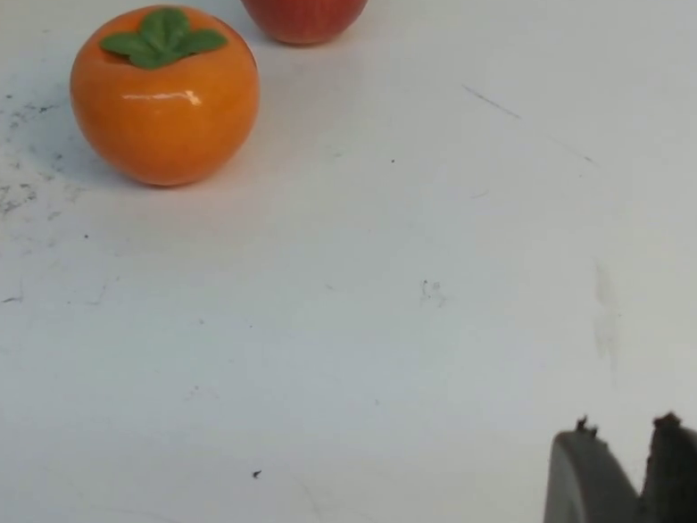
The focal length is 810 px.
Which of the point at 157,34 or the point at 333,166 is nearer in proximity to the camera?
the point at 157,34

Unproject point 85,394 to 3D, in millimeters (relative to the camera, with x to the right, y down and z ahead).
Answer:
(-91, 46, 276)

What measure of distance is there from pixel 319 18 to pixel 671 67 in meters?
0.20

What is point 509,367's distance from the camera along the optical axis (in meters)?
0.29

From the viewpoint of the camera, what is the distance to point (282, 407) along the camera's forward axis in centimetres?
27.4

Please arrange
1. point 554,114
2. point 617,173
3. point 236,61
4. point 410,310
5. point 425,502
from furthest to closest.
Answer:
point 554,114
point 617,173
point 236,61
point 410,310
point 425,502

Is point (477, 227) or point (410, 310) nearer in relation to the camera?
point (410, 310)

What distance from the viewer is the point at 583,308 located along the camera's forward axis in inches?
12.43

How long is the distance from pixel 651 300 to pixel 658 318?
10 millimetres

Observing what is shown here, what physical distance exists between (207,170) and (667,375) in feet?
0.67

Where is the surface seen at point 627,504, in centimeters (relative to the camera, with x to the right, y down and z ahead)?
(3.1, 2.7, 9.1)

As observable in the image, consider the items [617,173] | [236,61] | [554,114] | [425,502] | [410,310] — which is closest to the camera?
[425,502]

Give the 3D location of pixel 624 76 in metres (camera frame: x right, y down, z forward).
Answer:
(0.150, -0.100, 0.456)

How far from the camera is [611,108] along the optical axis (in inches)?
16.93

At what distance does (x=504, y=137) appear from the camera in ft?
1.33

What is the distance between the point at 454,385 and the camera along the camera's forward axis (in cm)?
28.4

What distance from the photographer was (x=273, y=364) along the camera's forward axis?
0.948 ft

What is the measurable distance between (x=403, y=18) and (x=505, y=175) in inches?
6.65

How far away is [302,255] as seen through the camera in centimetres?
33.5

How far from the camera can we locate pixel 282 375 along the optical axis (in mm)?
285

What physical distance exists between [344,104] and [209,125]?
4.19 inches

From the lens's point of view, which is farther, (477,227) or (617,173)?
(617,173)

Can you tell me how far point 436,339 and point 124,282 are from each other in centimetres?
12.5
